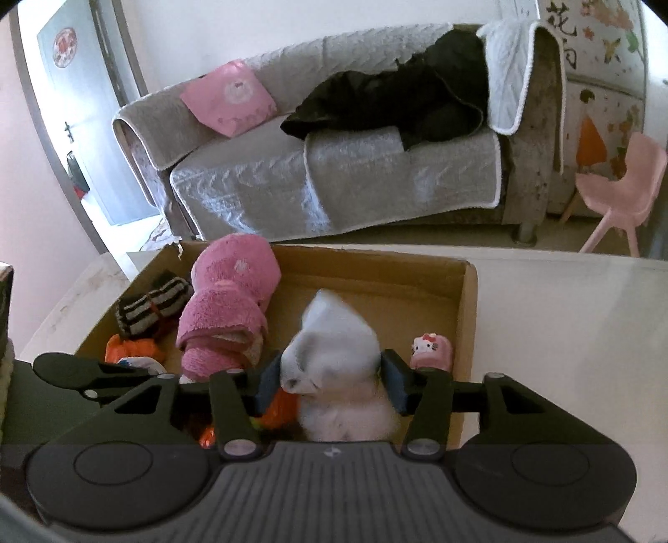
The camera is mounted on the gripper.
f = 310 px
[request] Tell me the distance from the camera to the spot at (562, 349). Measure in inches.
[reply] 7.3 inches
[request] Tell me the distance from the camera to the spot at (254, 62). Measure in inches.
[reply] 48.1 inches
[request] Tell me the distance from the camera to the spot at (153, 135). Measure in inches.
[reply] 38.7 inches
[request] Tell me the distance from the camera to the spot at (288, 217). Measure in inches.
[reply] 44.3 inches
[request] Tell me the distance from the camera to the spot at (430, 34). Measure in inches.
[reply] 38.1 inches
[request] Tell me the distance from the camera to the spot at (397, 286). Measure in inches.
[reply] 10.5 inches
